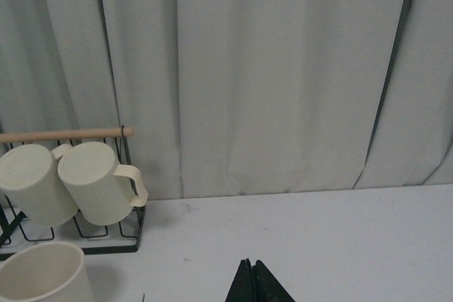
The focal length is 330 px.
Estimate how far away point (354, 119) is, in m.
0.55
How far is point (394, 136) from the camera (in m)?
0.57
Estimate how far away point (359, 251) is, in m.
0.50
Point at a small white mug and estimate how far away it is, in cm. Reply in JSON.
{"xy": [24, 173], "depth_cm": 41.1}
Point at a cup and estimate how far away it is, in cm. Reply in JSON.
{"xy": [42, 281], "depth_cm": 40.6}
